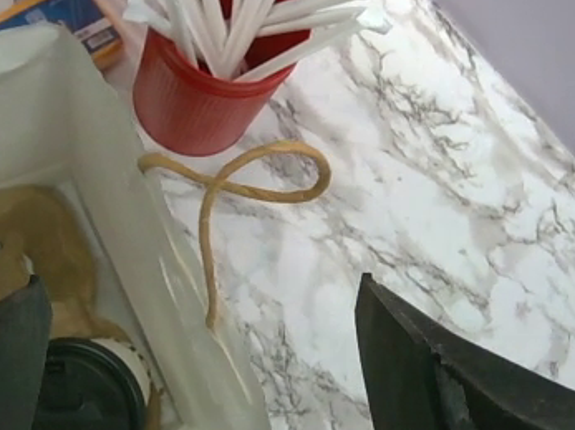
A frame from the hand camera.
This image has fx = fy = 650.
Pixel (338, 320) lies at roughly 22.4 inches from the camera.
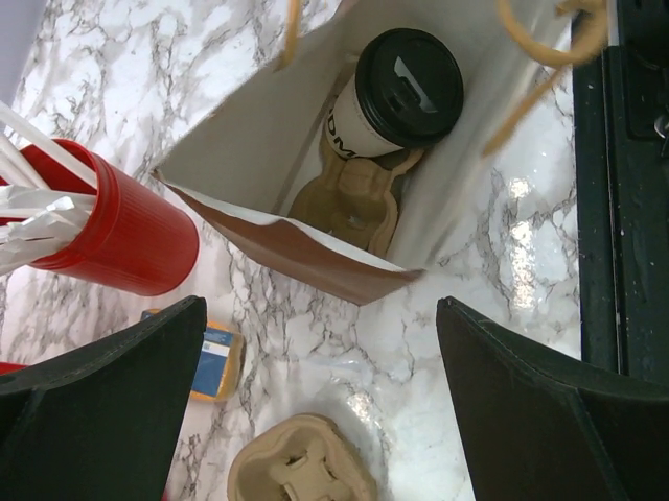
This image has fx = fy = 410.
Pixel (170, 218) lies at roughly 16.1 inches from the camera.
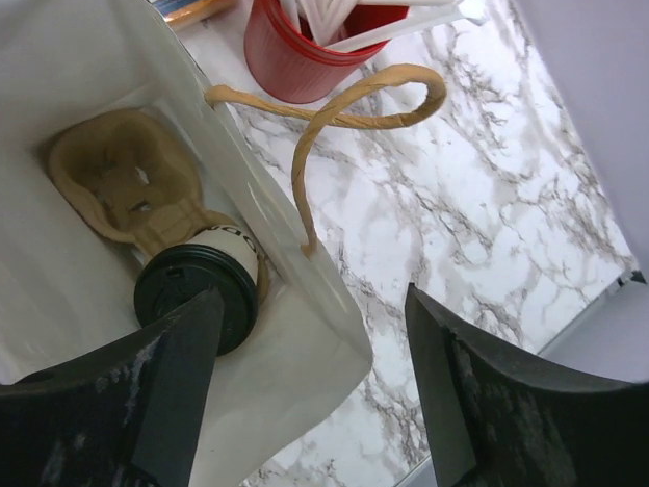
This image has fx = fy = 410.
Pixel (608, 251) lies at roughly 22.4 inches from the camera.
